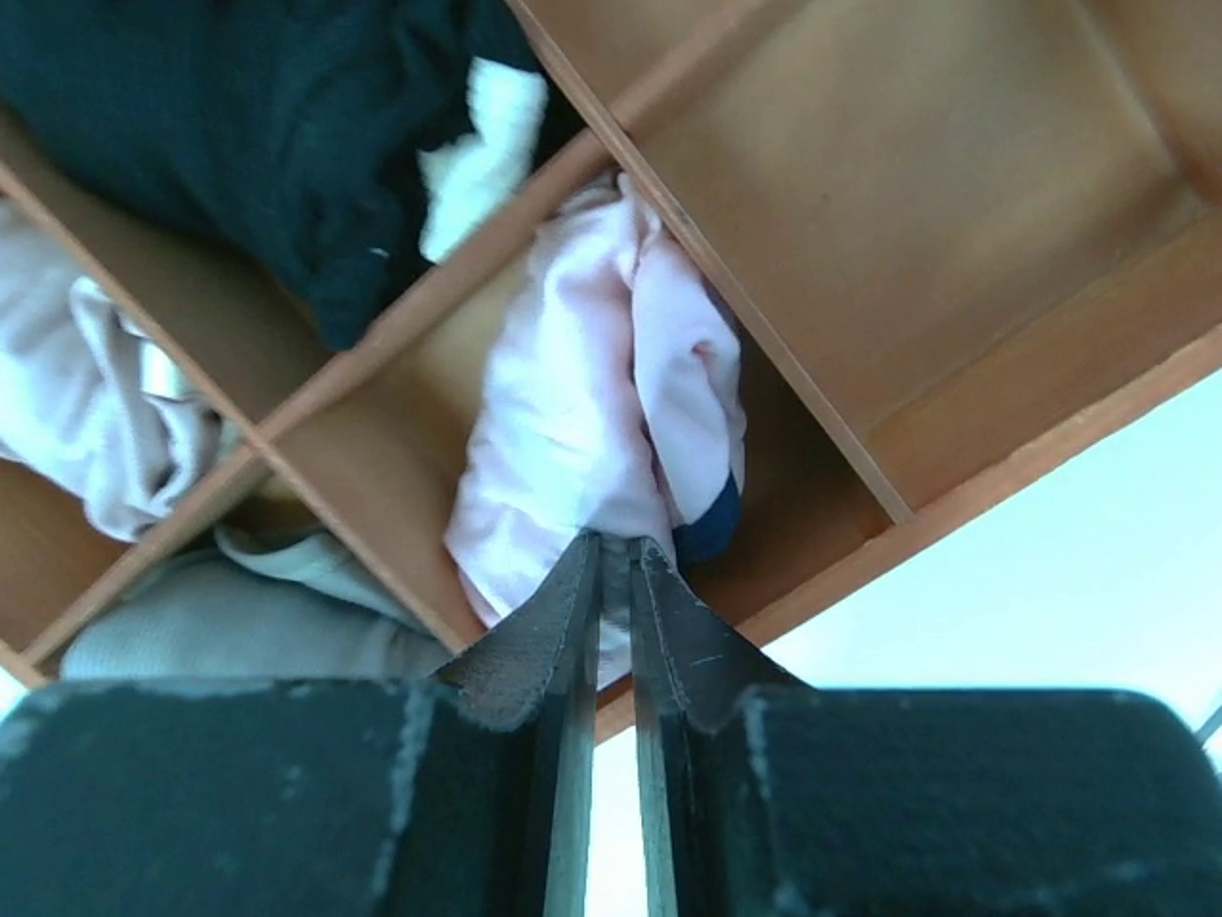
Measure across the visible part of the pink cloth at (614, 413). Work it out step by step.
True span ≈ 4.9 cm
Edges: (484, 382), (741, 444)
Span in the image = sqrt((741 - 484)^2 + (444 - 382)^2) = 264 px
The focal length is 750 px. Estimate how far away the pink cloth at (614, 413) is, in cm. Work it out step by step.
Distance from the camera = focal length * true span / span in the image = 750 * 4.9 / 264 = 13.9 cm
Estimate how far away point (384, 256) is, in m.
0.12
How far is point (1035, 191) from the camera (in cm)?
15.0
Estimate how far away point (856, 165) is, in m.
0.15
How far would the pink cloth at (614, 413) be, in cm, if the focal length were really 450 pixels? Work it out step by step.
Distance from the camera = focal length * true span / span in the image = 450 * 4.9 / 264 = 8.4 cm
